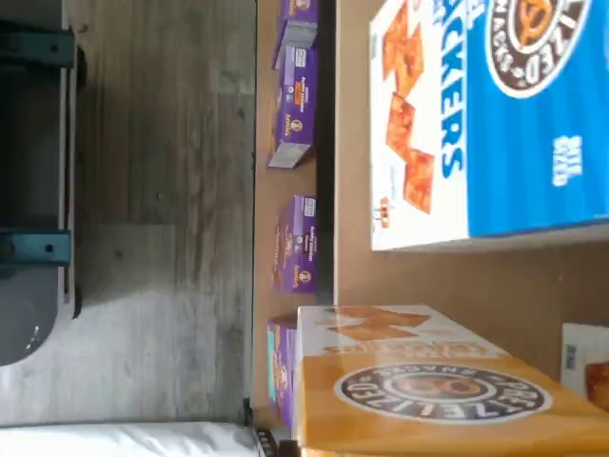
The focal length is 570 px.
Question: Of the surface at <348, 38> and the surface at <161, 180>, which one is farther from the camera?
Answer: The surface at <161, 180>

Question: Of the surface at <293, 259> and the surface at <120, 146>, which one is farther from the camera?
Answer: The surface at <120, 146>

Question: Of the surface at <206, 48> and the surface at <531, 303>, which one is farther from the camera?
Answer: The surface at <206, 48>

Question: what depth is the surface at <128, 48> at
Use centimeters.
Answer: Roughly 103.5 centimeters

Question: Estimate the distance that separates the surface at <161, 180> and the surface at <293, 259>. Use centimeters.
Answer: Roughly 36.5 centimeters

